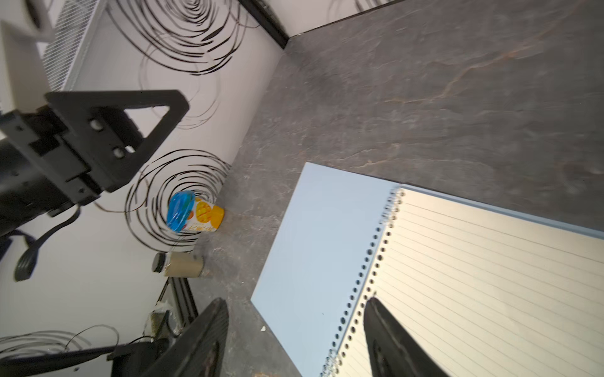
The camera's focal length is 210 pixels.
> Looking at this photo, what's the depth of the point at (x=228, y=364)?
14.8 in
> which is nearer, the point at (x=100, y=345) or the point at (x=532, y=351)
the point at (x=532, y=351)
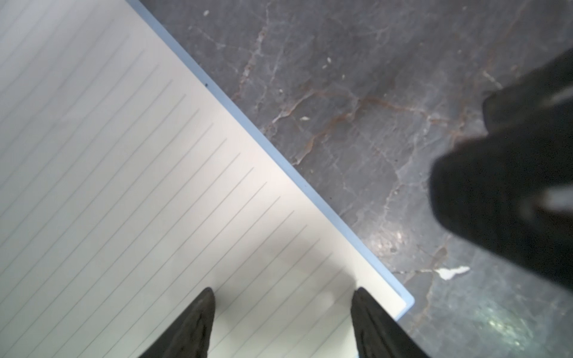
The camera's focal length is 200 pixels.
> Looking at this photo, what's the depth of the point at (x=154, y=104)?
3.8 in
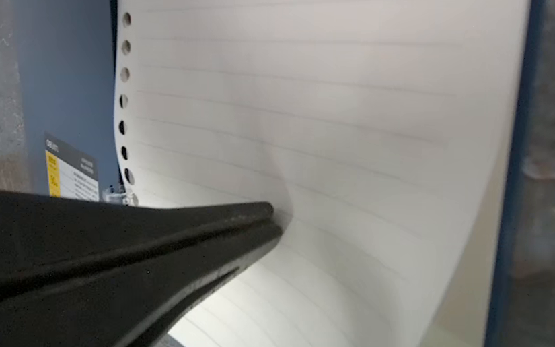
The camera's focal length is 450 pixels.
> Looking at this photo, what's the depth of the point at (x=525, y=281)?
3.5 in
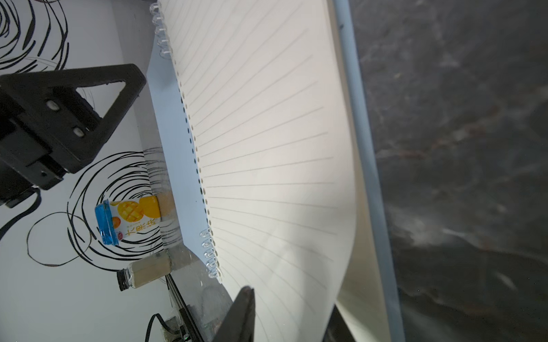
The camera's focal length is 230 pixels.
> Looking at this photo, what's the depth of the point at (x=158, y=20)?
8.5 in
